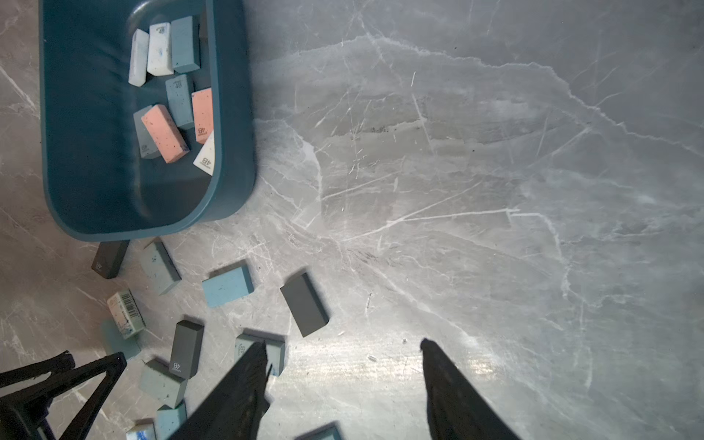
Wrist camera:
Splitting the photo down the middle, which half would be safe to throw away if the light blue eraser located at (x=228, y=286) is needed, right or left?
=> Right
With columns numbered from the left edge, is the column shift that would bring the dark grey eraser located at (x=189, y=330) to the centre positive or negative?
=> Positive
